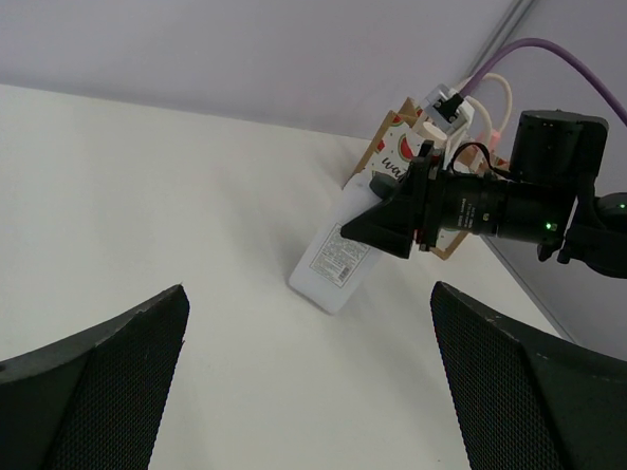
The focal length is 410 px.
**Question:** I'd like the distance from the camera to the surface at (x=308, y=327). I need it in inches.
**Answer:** 18.8 in

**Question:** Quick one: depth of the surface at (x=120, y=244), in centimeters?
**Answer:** 45.3 cm

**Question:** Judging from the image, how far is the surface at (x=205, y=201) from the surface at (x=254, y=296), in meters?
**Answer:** 0.161 m

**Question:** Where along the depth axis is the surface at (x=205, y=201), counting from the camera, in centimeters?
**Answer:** 55.9 cm

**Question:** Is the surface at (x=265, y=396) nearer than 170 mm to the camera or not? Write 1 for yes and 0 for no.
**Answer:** 0

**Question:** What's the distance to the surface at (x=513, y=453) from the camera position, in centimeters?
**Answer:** 8.7 cm

